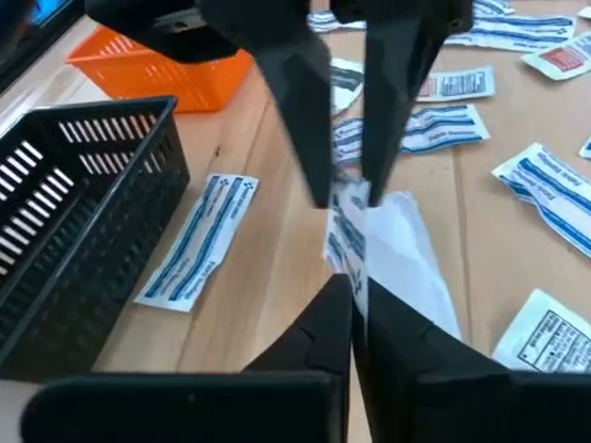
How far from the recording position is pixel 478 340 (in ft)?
0.49

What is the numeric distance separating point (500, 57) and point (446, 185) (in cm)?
12.1

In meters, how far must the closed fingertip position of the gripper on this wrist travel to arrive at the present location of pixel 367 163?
0.05

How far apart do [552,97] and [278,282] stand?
0.19 m

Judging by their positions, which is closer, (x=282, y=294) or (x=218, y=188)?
(x=282, y=294)

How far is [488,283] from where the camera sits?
0.536ft

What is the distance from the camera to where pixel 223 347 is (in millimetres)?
179

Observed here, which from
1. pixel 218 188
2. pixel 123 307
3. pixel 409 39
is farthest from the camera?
pixel 218 188

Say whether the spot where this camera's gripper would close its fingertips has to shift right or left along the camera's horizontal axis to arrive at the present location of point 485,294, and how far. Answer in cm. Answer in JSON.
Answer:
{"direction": "right", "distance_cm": 6.3}

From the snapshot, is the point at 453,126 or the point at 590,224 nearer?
the point at 590,224

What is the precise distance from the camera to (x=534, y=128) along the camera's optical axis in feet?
0.69

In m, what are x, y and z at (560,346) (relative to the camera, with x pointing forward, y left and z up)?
(0.140, -0.097, -0.046)

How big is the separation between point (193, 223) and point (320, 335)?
0.582 ft

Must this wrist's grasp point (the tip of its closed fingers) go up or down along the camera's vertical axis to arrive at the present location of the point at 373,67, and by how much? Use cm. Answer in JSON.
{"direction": "up", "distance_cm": 7.1}

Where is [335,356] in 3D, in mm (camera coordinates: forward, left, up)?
(62, -6, -21)

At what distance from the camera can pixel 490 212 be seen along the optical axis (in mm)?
185

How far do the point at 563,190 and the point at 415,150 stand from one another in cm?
7.7

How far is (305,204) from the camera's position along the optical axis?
0.22 meters

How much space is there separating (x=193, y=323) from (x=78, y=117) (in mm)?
150

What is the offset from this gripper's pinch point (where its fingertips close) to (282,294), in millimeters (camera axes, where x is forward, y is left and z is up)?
(79, 21, -14)

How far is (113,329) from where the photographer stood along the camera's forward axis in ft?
0.66

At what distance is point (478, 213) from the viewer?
0.19 meters

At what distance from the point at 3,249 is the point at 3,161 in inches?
2.04

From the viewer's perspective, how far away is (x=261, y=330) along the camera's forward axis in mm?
179

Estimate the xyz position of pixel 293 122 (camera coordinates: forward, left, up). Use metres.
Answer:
(0.131, 0.000, 0.032)

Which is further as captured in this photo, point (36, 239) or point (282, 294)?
point (36, 239)

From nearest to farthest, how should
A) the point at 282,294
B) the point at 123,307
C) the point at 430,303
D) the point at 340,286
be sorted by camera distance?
the point at 340,286
the point at 430,303
the point at 282,294
the point at 123,307
